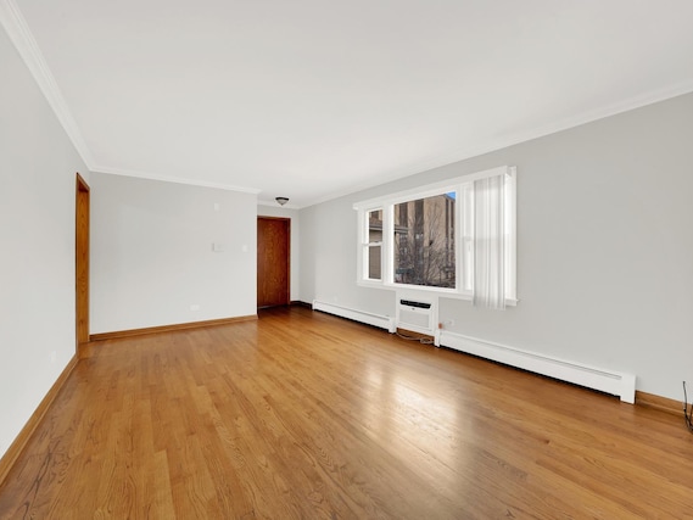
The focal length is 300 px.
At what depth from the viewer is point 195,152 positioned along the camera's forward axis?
3.85m

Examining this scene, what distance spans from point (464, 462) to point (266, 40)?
274 centimetres

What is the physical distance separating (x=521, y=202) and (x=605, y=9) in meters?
1.82

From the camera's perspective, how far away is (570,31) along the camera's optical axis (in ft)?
5.43

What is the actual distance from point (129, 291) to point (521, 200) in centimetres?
545

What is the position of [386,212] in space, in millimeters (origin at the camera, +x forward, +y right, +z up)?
(4902, 675, 773)

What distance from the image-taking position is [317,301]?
6.71m

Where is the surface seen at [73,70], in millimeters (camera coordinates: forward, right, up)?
(2198, -1884, 1319)

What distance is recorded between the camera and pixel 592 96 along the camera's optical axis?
7.61 ft

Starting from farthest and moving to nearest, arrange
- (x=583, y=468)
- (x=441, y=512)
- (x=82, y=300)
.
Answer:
(x=82, y=300) → (x=583, y=468) → (x=441, y=512)

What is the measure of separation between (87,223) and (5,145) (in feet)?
10.1

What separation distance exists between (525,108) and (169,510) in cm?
360

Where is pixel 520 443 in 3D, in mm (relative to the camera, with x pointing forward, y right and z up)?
(1869, 1115, -1170)

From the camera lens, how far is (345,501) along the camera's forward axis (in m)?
1.47

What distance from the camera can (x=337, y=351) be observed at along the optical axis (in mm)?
3843

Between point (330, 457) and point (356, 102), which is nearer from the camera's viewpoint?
point (330, 457)

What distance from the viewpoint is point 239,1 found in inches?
61.3

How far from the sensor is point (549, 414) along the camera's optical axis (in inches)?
86.8

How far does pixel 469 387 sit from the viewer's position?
2.71 metres

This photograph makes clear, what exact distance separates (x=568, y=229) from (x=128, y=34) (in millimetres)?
3630

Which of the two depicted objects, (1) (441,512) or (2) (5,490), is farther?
(2) (5,490)

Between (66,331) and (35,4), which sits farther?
(66,331)

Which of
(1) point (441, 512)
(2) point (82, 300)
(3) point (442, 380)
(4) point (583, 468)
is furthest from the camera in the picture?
(2) point (82, 300)
